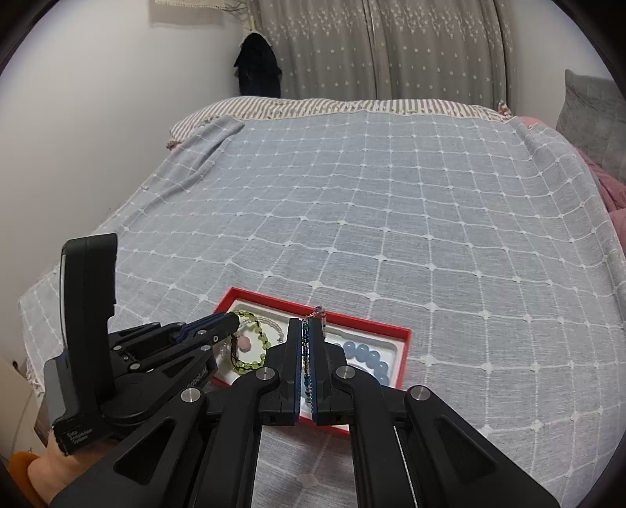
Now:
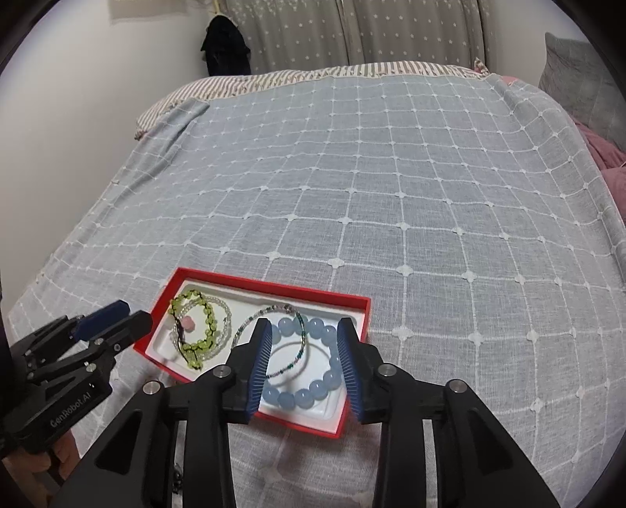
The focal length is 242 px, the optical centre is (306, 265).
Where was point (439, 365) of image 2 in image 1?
[457, 388]
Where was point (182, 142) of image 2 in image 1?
[216, 158]
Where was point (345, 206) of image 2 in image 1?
[380, 244]
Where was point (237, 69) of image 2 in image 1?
[268, 89]
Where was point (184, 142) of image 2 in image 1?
[217, 159]
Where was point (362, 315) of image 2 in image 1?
[402, 344]
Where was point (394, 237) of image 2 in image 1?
[423, 276]
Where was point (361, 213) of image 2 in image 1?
[394, 252]
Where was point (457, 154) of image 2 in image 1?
[479, 199]
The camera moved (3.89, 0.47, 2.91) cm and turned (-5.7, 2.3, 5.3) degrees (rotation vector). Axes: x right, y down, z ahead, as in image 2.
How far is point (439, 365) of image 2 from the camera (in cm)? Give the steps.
In image 1: (457, 388)
Lens distortion: too large to triangulate
Estimated depth ≈ 16.5 cm
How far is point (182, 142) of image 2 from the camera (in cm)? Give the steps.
In image 1: (216, 158)
Lens distortion: too large to triangulate
Estimated depth ≈ 66.3 cm
